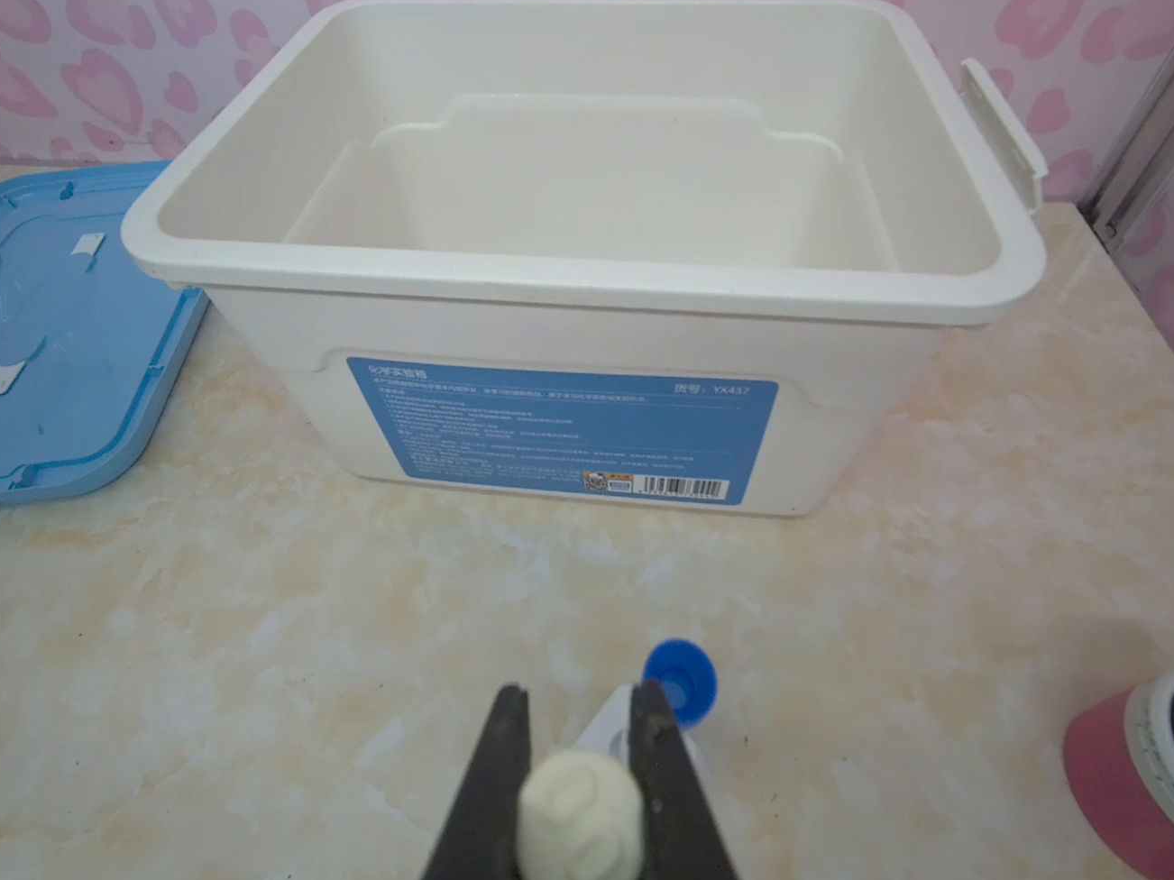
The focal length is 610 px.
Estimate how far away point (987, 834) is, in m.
0.241
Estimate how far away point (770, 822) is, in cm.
24.6
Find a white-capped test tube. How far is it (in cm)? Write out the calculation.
Pixel: (582, 827)
Edge pixels: (518, 831), (643, 831)
Apparent span = 643 - 518 = 125 px
Actual span ≈ 1.4 cm
Depth = focal length × actual span / apparent span = 610 × 1.4 / 125 = 6.8 cm
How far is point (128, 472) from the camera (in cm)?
36.6
